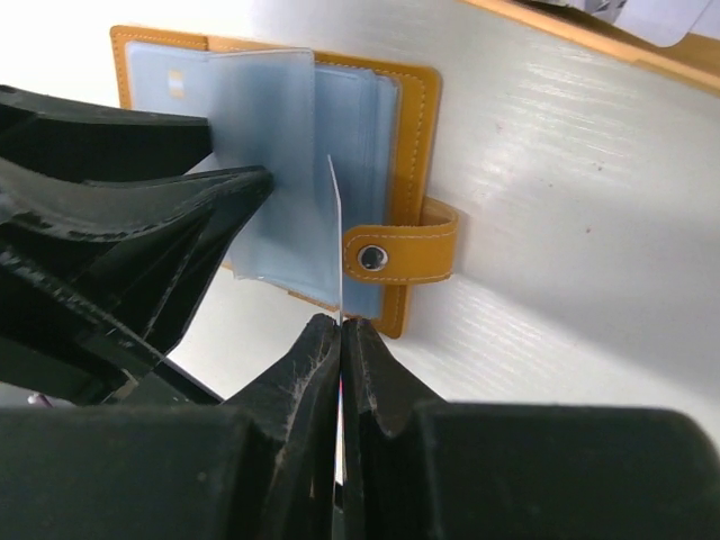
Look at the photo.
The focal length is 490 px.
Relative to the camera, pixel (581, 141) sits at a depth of 137 millimetres.
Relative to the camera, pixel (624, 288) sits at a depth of 146 millimetres.
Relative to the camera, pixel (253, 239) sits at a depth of 214 millimetres.
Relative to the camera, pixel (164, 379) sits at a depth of 335 millimetres.
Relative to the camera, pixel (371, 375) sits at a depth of 95 millimetres.
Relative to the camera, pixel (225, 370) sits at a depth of 287 millimetres.
